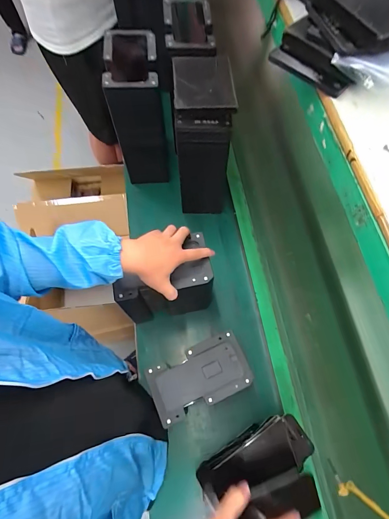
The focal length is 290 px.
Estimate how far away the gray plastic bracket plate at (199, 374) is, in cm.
54.5
